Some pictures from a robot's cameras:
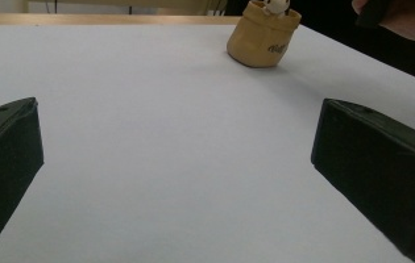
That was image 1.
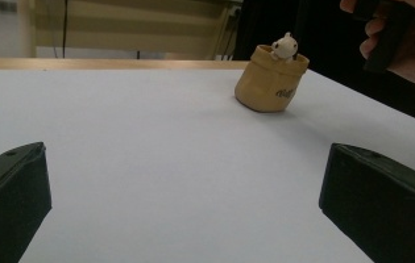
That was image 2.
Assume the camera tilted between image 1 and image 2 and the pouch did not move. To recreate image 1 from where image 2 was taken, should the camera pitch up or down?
Down.
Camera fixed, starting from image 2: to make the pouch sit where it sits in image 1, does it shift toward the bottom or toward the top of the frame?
Toward the top.
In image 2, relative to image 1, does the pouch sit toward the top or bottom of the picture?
Bottom.
